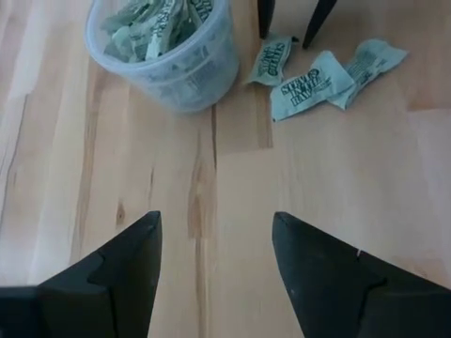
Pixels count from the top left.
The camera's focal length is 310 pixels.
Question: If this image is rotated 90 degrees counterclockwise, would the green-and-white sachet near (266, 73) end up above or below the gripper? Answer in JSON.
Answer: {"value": "above"}

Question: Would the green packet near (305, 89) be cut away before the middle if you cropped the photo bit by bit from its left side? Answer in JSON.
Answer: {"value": "no"}

